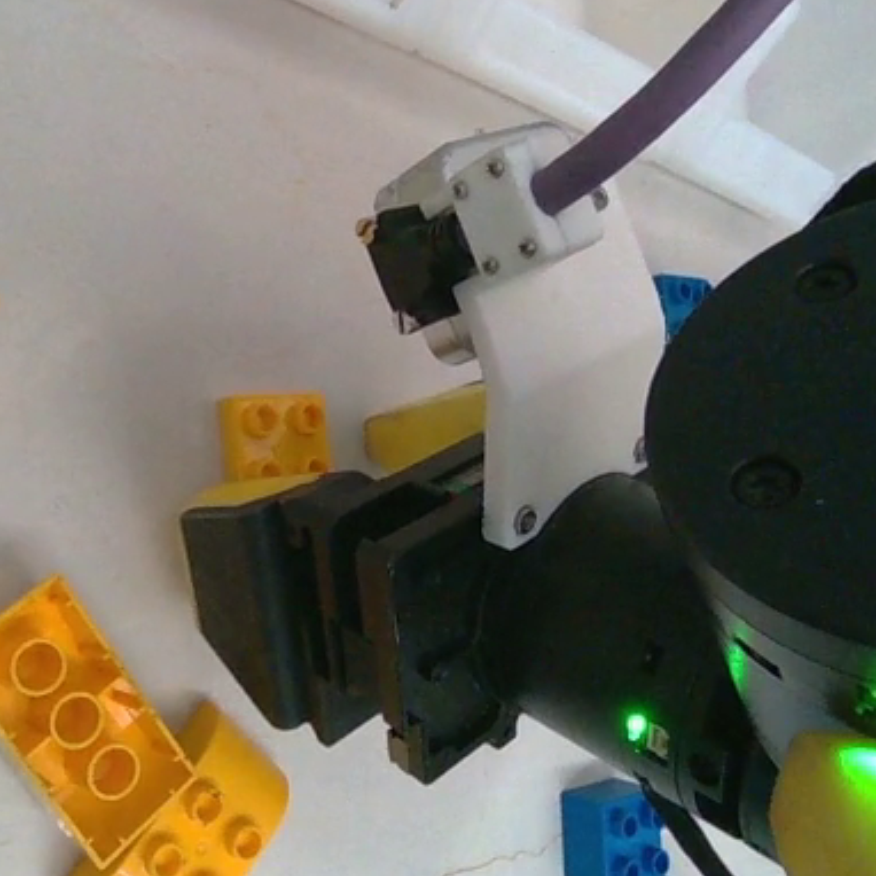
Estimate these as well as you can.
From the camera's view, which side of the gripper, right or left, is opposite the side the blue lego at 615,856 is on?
Left

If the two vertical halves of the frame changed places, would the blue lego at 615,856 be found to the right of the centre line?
No

